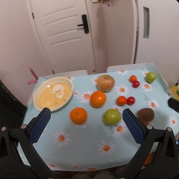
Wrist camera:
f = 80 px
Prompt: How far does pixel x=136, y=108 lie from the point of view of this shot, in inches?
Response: 10.8 in

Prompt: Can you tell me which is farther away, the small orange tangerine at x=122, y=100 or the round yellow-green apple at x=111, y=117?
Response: The small orange tangerine

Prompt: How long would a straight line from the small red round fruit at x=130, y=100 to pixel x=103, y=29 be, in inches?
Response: 42.3 in

